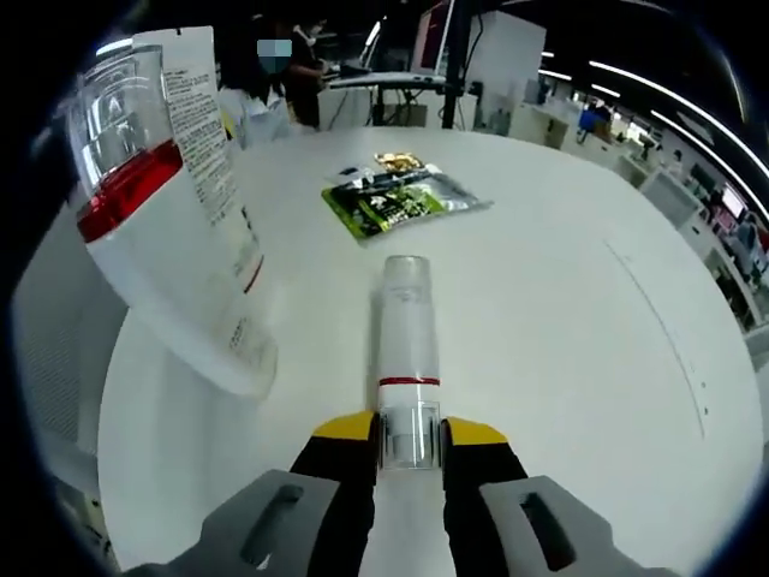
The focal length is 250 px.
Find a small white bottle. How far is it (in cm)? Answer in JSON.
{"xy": [410, 381], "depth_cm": 10.9}
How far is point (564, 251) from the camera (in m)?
0.222
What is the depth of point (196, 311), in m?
0.069
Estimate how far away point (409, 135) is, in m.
0.439
